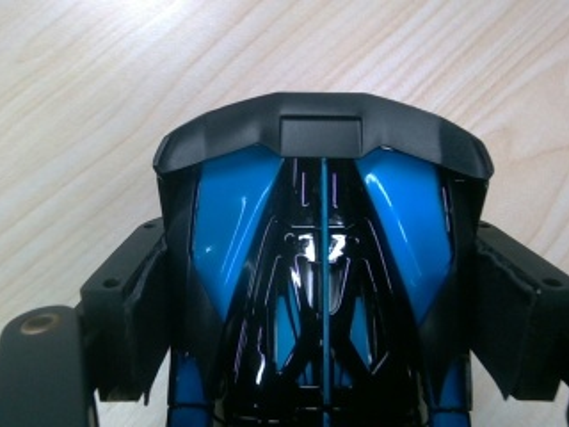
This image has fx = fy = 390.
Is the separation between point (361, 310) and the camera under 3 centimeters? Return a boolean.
False
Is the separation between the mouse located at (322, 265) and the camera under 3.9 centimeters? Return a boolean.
False
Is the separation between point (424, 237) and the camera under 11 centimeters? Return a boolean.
True
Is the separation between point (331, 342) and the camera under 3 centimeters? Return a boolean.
False
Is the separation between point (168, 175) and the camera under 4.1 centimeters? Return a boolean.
False
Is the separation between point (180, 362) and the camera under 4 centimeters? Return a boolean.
False
